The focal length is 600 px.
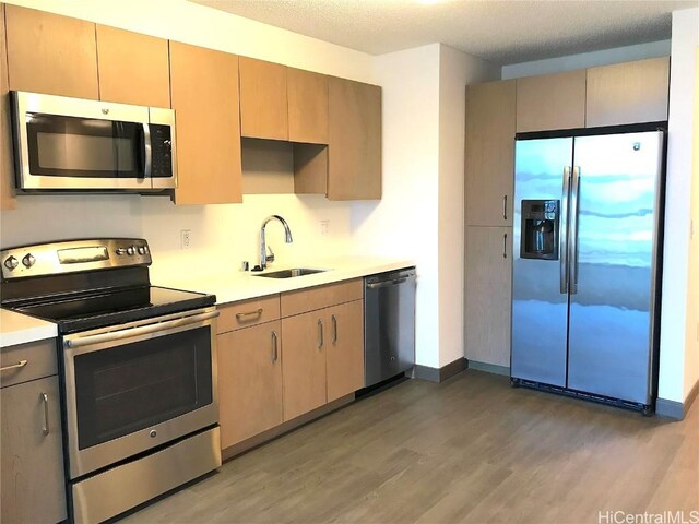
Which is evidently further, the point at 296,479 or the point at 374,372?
the point at 374,372

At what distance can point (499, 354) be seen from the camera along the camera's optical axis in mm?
4414

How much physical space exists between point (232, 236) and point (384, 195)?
51.6 inches

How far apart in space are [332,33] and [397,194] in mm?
1215

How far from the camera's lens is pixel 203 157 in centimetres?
308

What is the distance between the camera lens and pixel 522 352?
4.08 meters

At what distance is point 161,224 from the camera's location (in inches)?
129

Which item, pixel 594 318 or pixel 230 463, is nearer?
pixel 230 463

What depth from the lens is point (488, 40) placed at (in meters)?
4.03

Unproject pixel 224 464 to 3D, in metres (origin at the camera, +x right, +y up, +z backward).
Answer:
(-0.64, -1.03, -3.04)

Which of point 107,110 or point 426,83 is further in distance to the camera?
point 426,83

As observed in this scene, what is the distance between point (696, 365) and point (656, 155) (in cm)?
146

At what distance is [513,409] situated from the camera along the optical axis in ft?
12.3

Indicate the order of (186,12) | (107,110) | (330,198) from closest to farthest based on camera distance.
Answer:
(107,110) < (186,12) < (330,198)

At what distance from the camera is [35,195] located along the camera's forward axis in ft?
8.89

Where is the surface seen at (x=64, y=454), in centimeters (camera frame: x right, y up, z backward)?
(-111, -75, -233)

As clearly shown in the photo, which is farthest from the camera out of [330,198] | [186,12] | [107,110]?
[330,198]

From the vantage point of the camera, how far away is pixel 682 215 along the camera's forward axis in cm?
346

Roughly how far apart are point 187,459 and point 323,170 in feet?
6.56

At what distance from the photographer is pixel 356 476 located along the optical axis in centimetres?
291

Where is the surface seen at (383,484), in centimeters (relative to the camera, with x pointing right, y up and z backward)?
(16, -105, -283)

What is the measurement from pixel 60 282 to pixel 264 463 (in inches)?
52.4

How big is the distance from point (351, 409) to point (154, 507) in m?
1.45
